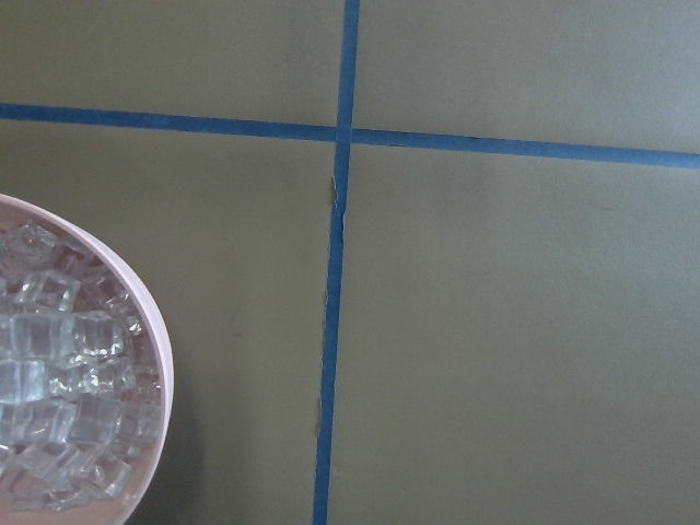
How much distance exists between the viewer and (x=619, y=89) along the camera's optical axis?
1.143 ft

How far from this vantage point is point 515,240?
1.145 ft

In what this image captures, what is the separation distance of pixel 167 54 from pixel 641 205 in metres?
0.34

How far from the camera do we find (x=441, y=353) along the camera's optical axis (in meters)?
0.35

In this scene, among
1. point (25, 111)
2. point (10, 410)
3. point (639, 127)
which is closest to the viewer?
point (10, 410)

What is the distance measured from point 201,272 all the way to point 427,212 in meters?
0.16

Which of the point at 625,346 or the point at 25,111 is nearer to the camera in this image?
the point at 25,111

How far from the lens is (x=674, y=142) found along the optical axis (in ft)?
1.16

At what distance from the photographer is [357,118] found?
340 millimetres

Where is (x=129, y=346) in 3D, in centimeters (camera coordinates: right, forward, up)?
(-12.7, 28.9, -4.9)

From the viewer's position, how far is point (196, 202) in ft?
1.10

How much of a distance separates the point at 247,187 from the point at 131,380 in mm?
139

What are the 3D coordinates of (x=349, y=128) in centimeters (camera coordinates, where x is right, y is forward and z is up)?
(-0.1, 34.0, 8.9)

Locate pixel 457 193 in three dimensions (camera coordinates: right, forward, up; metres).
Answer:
(0.073, 0.345, 0.046)

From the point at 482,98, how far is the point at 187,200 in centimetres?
21.0

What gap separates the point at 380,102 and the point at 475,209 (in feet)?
0.32

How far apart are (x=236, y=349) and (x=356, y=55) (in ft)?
0.70

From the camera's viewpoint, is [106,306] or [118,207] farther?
[118,207]

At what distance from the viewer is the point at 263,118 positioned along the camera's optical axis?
33.6 centimetres

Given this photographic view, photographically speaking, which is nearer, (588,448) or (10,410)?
(10,410)

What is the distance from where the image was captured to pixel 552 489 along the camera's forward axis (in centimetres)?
36.0

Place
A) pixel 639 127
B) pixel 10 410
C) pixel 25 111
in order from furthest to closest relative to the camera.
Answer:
pixel 639 127 → pixel 25 111 → pixel 10 410

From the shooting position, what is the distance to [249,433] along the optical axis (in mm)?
346
